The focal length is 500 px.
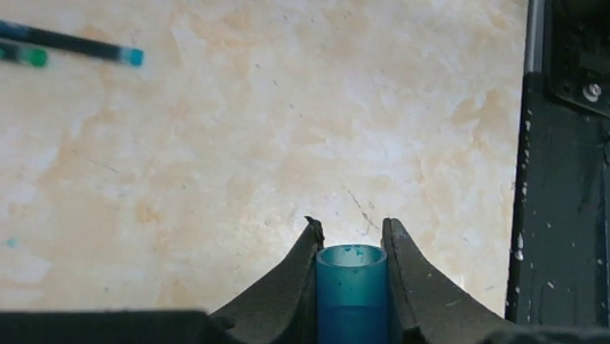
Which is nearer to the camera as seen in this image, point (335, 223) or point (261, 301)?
point (261, 301)

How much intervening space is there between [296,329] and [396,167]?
0.230 metres

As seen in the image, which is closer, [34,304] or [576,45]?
[34,304]

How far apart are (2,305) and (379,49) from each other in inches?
10.15

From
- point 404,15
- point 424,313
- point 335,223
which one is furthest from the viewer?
point 404,15

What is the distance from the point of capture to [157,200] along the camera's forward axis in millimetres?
267

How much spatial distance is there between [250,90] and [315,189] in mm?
73

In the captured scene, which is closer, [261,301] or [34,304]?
[261,301]

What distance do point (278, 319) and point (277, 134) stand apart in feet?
0.729

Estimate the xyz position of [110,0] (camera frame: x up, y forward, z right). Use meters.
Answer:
(0.104, 0.310, -0.117)

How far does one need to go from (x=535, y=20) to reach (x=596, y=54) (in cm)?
5.6

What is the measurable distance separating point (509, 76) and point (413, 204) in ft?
0.461

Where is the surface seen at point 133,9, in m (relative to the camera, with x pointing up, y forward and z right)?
(0.099, 0.311, -0.103)

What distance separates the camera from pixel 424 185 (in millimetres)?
303

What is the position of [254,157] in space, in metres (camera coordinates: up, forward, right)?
(0.009, 0.288, -0.028)

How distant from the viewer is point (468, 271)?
0.938 feet

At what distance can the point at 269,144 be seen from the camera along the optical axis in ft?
0.961

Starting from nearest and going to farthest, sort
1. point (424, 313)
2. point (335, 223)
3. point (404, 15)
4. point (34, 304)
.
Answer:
point (424, 313) → point (34, 304) → point (335, 223) → point (404, 15)

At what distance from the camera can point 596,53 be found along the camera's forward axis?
368 millimetres

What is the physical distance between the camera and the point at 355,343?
102 millimetres

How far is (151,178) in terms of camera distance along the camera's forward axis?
271 millimetres

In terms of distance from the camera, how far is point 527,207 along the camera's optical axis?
309 mm

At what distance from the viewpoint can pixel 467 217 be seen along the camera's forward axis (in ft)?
0.985
